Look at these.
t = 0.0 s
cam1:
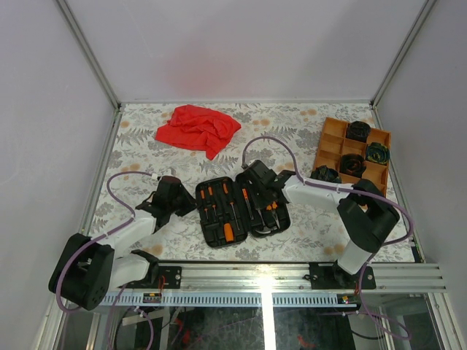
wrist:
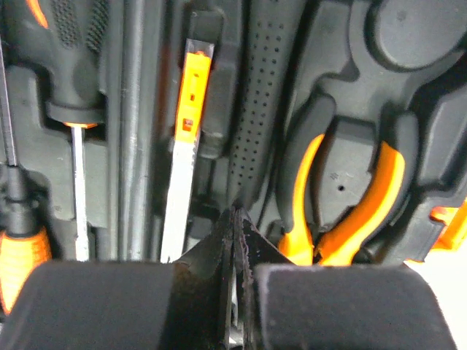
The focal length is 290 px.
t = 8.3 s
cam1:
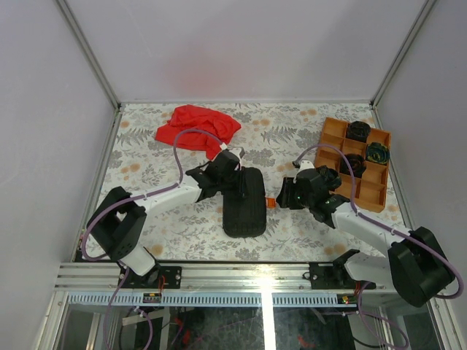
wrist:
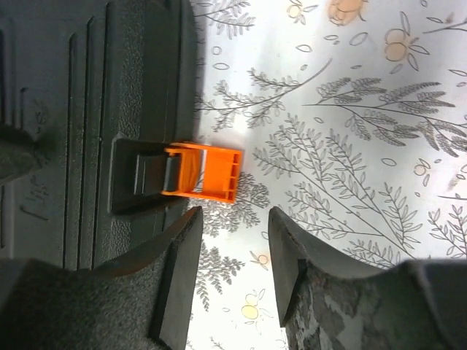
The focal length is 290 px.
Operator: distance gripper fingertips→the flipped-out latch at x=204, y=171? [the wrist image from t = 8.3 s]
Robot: ~58 mm
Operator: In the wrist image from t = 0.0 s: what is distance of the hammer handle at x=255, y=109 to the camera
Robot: ~122 mm
